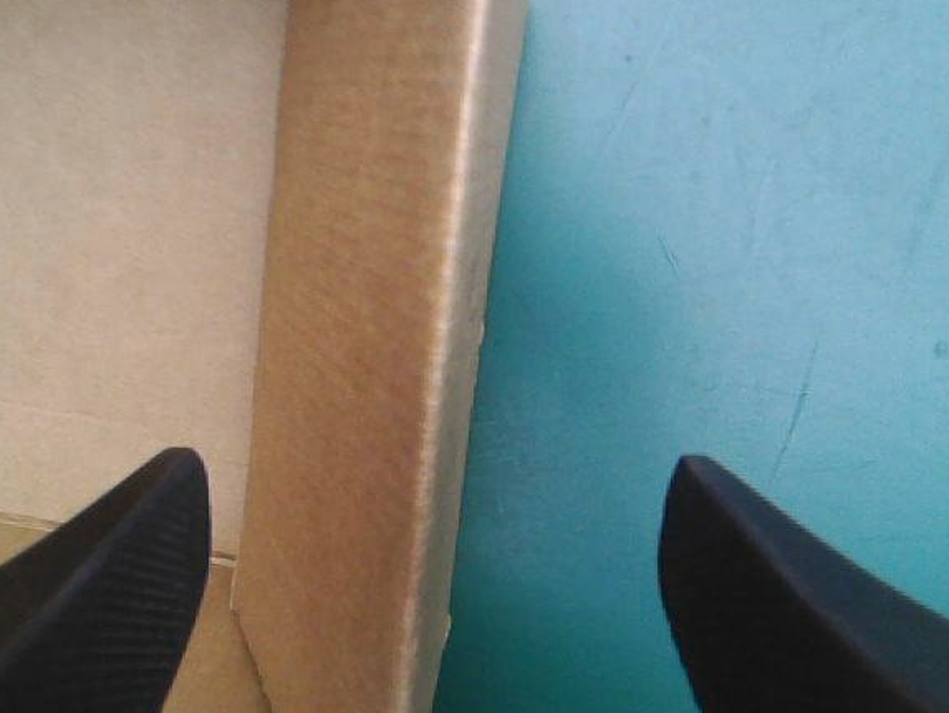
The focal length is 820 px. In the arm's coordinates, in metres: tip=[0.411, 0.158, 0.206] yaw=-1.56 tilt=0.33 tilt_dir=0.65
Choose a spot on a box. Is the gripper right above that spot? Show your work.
Box: pixel (191, 155)
Spot straight below the gripper: (509, 370)
Offset right in the picture ≈ -0.096 m
Offset up in the picture ≈ 0.060 m
Picture right, in the arm's axes = (cos(yaw), sin(yaw)) = (cos(-1.56), sin(-1.56)) = (0.011, -1.000)
Picture up, in the arm's axes = (-sin(yaw), cos(yaw)) = (1.000, 0.011)
Move = offset right · picture right + offset up · picture up = -0.096 · (0.011, -1.000) + 0.060 · (1.000, 0.011) = (0.059, 0.097) m
Target = tip + move = (0.411, 0.158) + (0.059, 0.097) = (0.470, 0.255) m
Length of the move = √(0.059² + 0.097²) = 0.114 m
Lined up (within 0.02 m)? 0.114 ≥ 0.02, so no
